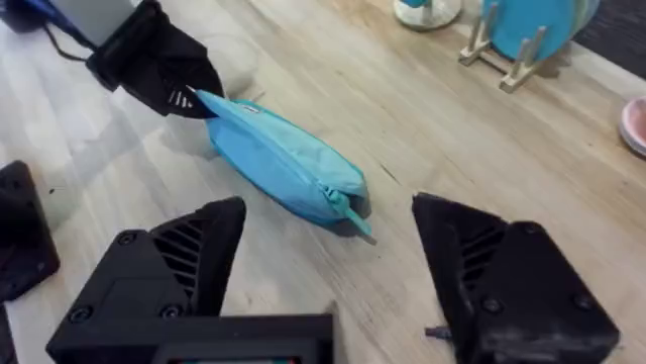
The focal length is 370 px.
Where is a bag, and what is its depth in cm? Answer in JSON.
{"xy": [301, 172], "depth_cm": 36.1}
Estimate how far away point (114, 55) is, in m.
0.371
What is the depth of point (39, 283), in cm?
43.9
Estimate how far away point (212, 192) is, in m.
0.464
